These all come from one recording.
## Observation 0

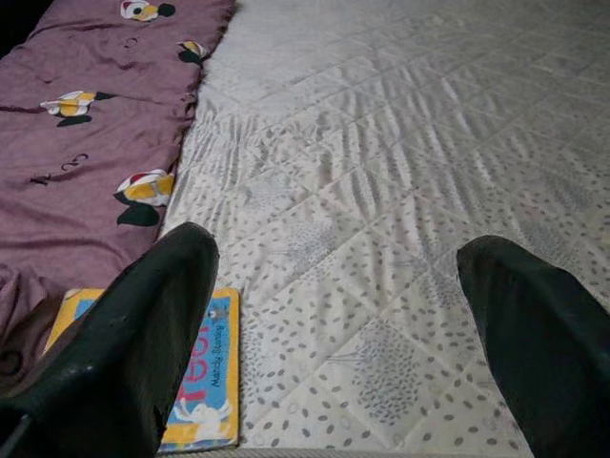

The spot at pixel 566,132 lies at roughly sixty-seven centimetres from the camera.
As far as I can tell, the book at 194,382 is thirty-seven centimetres from the camera.
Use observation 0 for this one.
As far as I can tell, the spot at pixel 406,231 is fifty-one centimetres from the camera.
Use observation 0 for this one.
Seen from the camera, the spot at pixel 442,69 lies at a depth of eighty-four centimetres.
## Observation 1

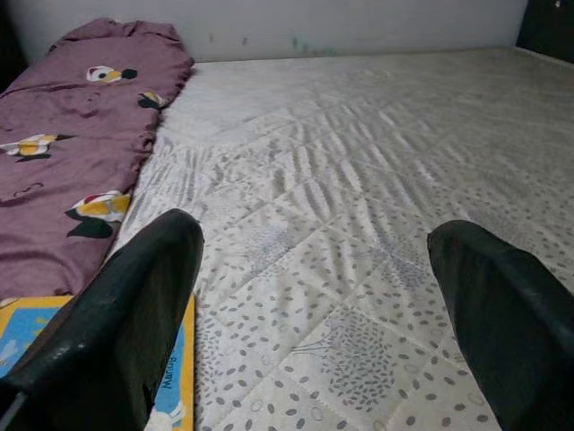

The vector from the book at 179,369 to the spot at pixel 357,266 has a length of twenty-two centimetres.
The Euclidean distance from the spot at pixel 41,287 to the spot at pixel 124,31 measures one hundred eleven centimetres.
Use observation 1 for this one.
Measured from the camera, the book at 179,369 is thirty-two centimetres away.
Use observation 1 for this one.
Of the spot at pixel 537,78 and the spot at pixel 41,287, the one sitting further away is the spot at pixel 537,78.
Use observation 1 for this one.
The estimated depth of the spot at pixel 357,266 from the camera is forty-three centimetres.
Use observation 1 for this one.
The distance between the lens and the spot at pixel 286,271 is forty-two centimetres.
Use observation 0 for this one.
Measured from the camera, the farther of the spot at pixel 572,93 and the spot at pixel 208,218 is the spot at pixel 572,93.
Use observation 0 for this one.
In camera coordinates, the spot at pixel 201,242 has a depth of nine centimetres.
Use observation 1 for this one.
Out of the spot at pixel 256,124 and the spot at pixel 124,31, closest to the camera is the spot at pixel 256,124.
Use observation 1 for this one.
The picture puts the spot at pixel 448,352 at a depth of thirty-three centimetres.
